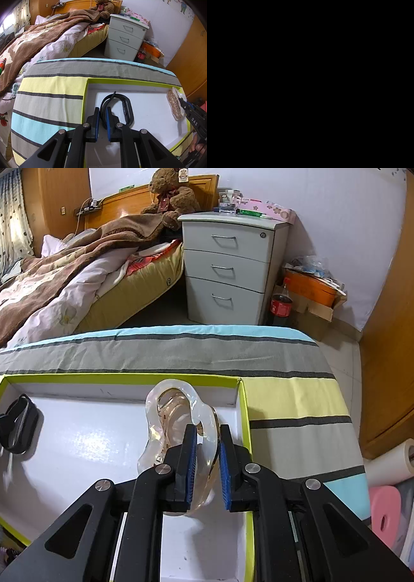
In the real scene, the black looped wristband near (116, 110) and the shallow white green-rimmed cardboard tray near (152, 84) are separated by 9.6 cm, point to point.
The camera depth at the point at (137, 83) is 14.3 cm.
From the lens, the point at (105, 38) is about 74.5 cm away.
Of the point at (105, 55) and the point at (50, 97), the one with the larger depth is the point at (105, 55).
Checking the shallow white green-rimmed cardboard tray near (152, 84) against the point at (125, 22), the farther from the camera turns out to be the point at (125, 22).
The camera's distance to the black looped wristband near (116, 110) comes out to 13.7 cm.
